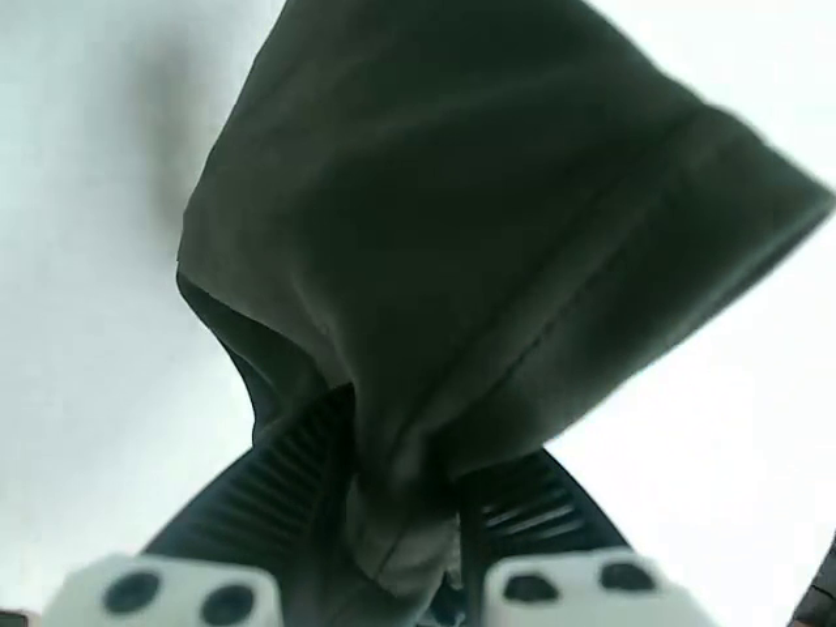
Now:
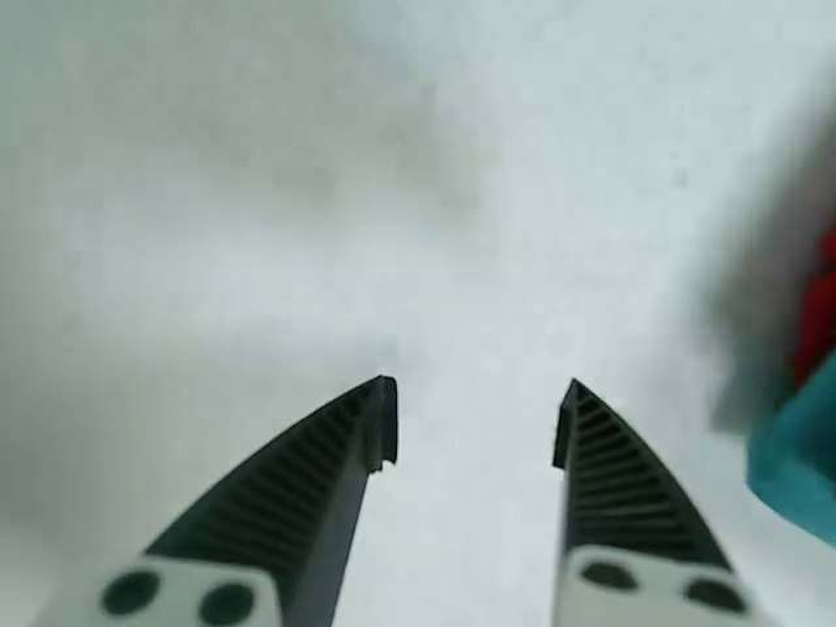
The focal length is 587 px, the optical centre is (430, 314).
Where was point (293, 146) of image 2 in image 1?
out of view
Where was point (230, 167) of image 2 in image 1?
out of view
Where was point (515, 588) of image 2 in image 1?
[125, 439]
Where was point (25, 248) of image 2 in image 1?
out of view
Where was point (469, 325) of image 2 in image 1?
[54, 227]
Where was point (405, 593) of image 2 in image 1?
[30, 455]
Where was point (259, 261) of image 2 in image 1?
out of view
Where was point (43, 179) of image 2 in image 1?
out of view
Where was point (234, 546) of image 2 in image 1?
on the gripper
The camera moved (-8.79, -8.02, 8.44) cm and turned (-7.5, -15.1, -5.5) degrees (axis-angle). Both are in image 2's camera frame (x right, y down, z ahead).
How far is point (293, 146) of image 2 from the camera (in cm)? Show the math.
Same point in image 1: out of view, so can't triangulate
Depth ≈ 15.5 cm
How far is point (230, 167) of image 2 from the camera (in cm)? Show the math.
Same point in image 1: out of view, so can't triangulate
Depth ≈ 15.6 cm
